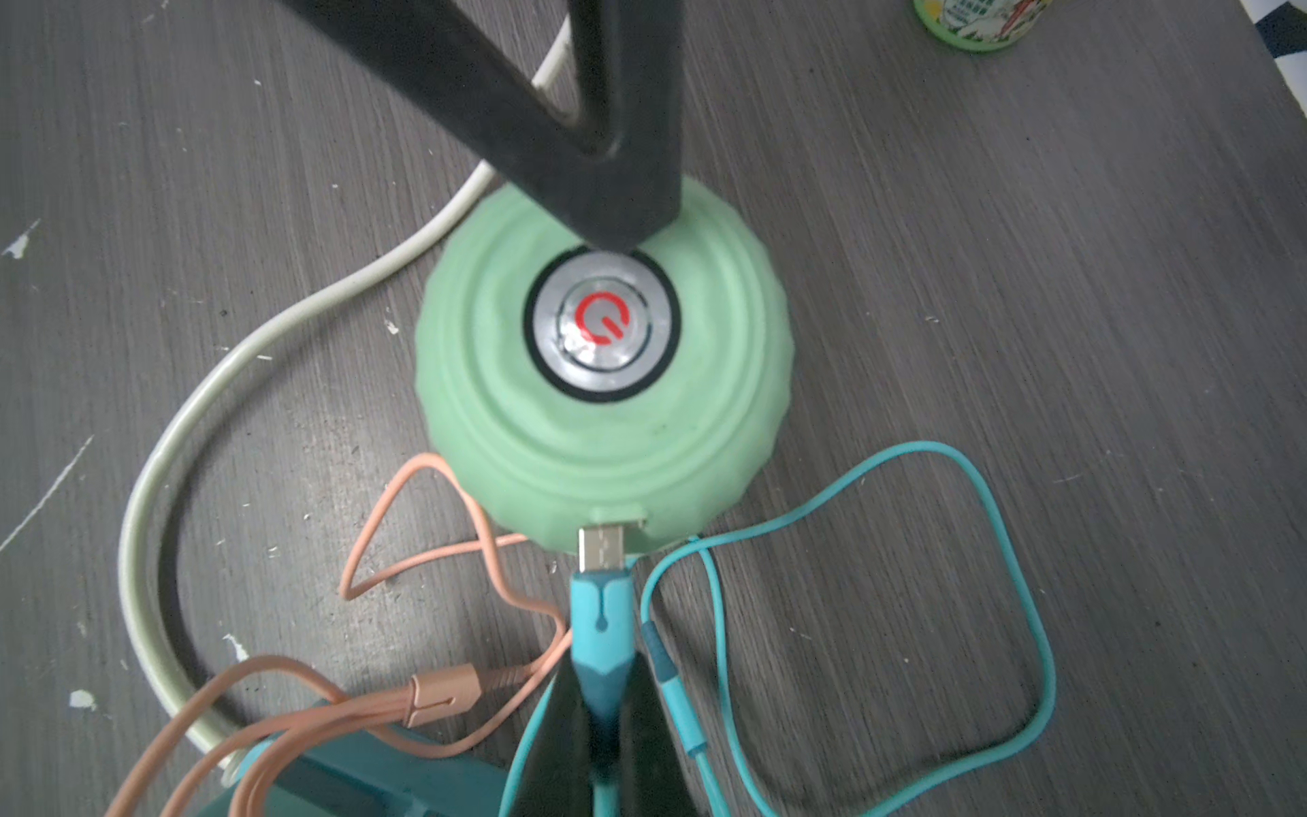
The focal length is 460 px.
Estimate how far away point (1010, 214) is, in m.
0.209
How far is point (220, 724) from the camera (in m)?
0.171
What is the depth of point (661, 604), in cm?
18.0
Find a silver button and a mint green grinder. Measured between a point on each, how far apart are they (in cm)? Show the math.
Silver button: at (601, 310), depth ~ 8.2 cm
Mint green grinder: at (606, 367), depth ~ 8.1 cm
Offset in the image plane ~ 0.9 cm
Depth offset = 8.2 - 8.1 = 0.1 cm
Straight-line distance = sqrt(offset in the image plane**2 + depth offset**2) = sqrt(0.9**2 + 0.1**2) = 0.9 cm
